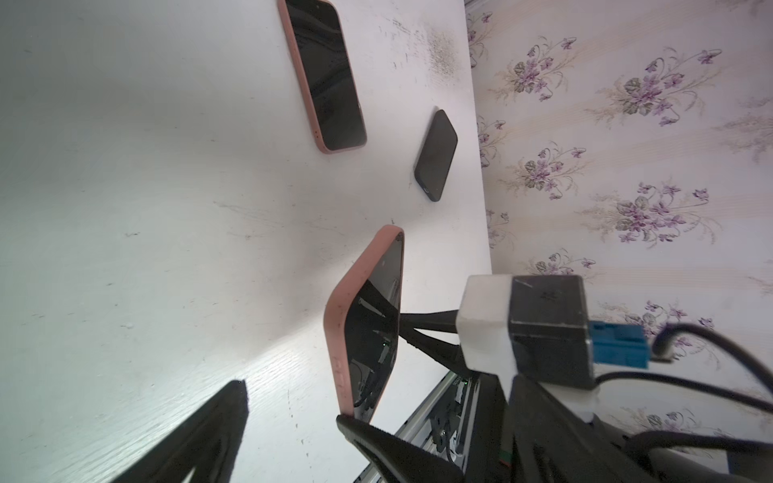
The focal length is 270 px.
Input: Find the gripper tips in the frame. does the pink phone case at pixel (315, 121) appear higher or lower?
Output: Higher
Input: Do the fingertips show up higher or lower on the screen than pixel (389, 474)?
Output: Higher
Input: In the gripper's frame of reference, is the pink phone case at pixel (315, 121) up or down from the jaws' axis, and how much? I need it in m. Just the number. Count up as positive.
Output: 0.061
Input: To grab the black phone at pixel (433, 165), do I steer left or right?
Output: right
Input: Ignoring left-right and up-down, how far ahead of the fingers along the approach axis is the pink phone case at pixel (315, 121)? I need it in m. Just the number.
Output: 0.250
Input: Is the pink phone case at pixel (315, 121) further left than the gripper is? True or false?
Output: True
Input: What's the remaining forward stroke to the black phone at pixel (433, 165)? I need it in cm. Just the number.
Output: 40.7
